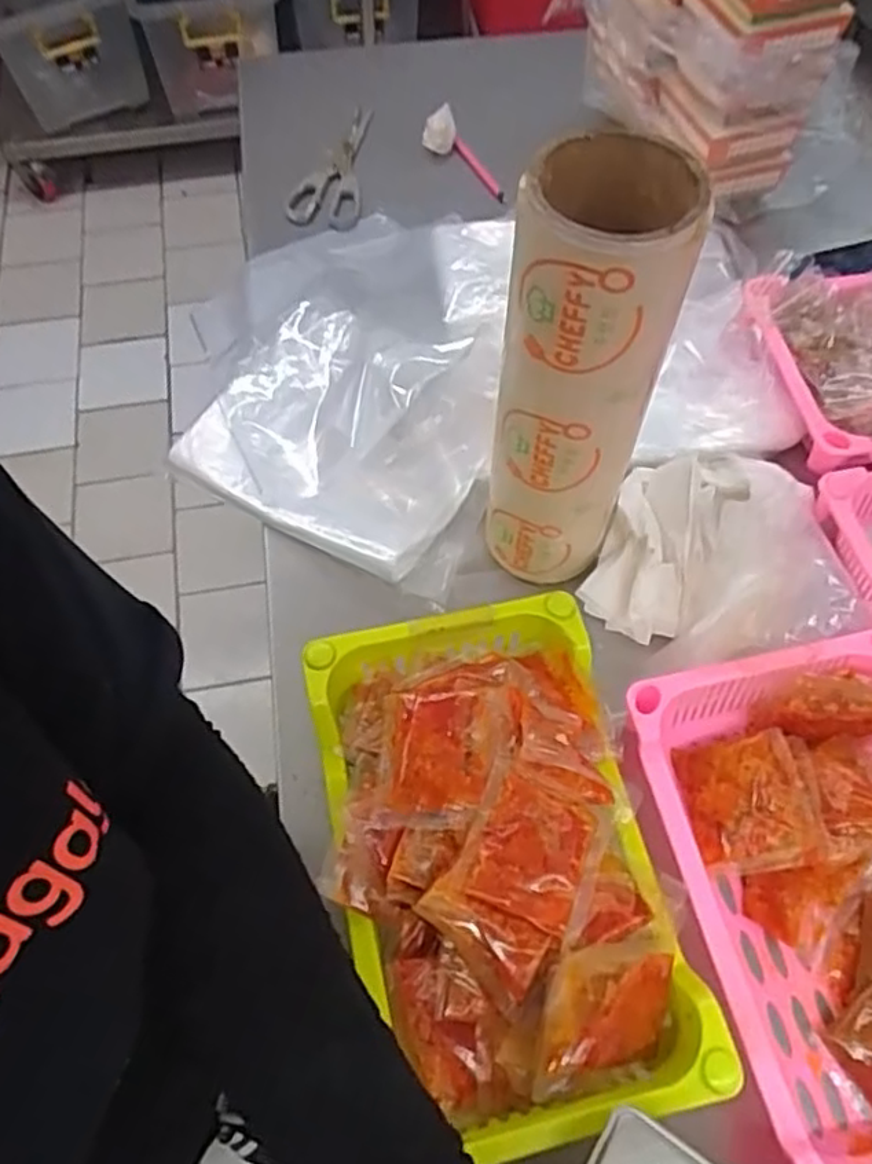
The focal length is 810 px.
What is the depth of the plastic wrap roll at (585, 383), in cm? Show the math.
Opposite edges: (654, 137), (510, 576)
Actual size parallel to the image plane ~ 28.5 cm
Size in pixels = sqrt((654 - 510)**2 + (576 - 137)**2) = 462 px
Distance = focal length * actual size / size in pixels = 810 * 28.5 / 462 = 50.0 cm
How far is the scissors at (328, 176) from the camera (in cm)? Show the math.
Opposite edges: (359, 108), (344, 230)
Actual size parallel to the image plane ~ 12.9 cm
Size in pixels = sqrt((359 - 344)**2 + (230 - 108)**2) = 123 px
Distance = focal length * actual size / size in pixels = 810 * 12.9 / 123 = 85.0 cm
